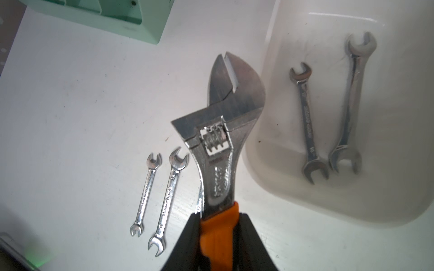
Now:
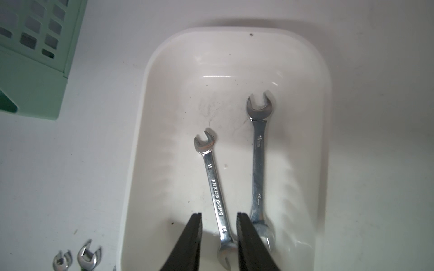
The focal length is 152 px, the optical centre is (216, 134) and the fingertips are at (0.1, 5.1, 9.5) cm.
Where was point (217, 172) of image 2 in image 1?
[309, 101]
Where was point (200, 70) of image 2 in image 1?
[305, 7]
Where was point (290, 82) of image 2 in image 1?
[398, 23]
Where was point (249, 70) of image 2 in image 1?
[357, 10]
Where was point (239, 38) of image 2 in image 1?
out of view
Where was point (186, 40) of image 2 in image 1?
out of view
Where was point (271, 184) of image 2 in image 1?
[363, 115]
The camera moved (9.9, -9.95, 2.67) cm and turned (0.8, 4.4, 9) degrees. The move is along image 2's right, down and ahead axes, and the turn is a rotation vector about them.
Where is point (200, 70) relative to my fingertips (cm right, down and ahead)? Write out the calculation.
Same point in image 1: (305, 7)
Lens distortion: small
With the camera's turn undone = (305, 7) rotated by (-0.8, -4.4, -9) degrees = (270, 4)
Parallax in x = 270 - 200 = 70 px
Pixels from centre = 270 - 216 = 54 px
Depth = (focal length · move right - pixels from centre · move ahead) / parallax = (152 · 9.9 - 54 · 2.67) / 70 = (1504.8 - 144.18) / 70 = 1360.62 / 70 = 19.4 cm
Right of the camera ≈ -2.0 cm
Down from the camera ≈ -7.6 cm
From the fingertips = (right, down, depth) - fingertips = (-2.0, -7.6, 19.4) - (0.1, 5.1, 9.5) = (-2.1, -12.7, 9.9) cm
Is that point where the fingertips would close? no
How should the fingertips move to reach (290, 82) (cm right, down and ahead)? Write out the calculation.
Same point in image 1: (398, 23)
Lens distortion: small
With the camera's turn undone = (398, 23) rotated by (-0.8, -4.4, -9) degrees = (353, 11)
Parallax in y = 11 - 82 = -71 px
Pixels from centre = 11 - 134 = -123 px
Depth = (focal length · move down - pixels from centre · move ahead) / parallax = (152 · (-9.95) - (-123) · 2.67) / (-71) = (-1512.4 - (-328.41)) / (-71) = -1183.99 / (-71) = 16.7 cm
Right of the camera ≈ 8.1 cm
Down from the camera ≈ -5.3 cm
From the fingertips = (right, down, depth) - fingertips = (8.1, -5.3, 16.7) - (0.1, 5.1, 9.5) = (8.0, -10.4, 7.2) cm
Is that point where the fingertips would close? no
